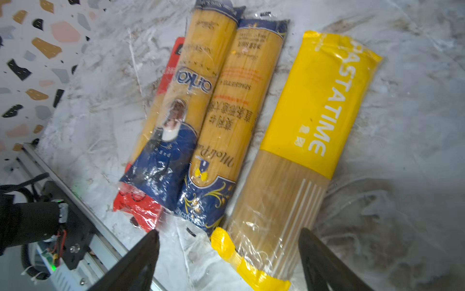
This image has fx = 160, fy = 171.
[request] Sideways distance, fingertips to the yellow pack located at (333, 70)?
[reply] For the yellow pack located at (333, 70): 11.4 cm right.
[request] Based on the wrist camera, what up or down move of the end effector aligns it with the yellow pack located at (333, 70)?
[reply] Target offset 7.5 cm up.
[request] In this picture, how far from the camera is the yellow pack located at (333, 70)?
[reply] 17.5 cm or so.
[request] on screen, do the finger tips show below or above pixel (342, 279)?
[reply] The finger tips appear above pixel (342, 279) in the image.
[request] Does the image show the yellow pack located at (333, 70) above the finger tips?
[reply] Yes.
